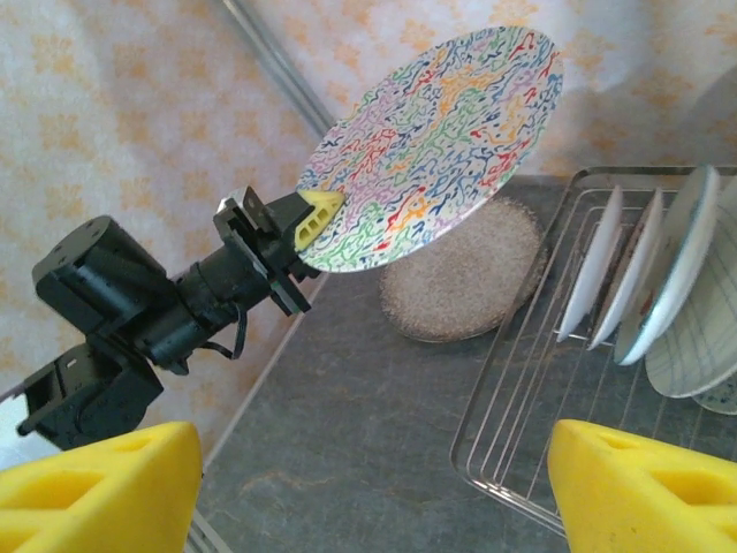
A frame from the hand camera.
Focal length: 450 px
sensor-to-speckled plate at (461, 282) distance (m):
0.671
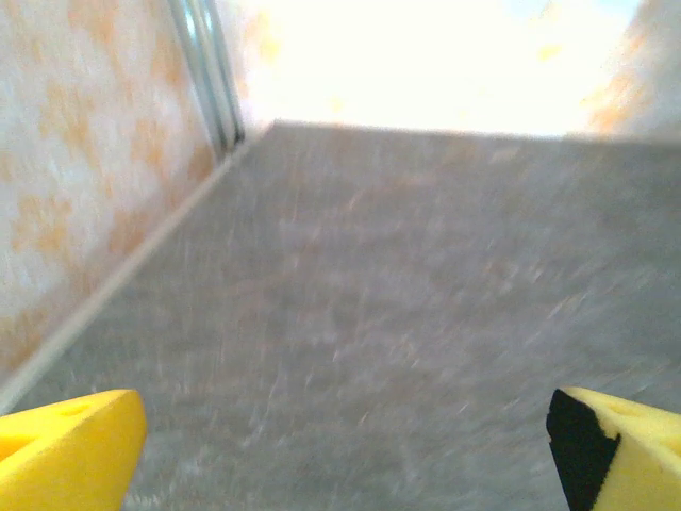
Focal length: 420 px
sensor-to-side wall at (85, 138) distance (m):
0.365
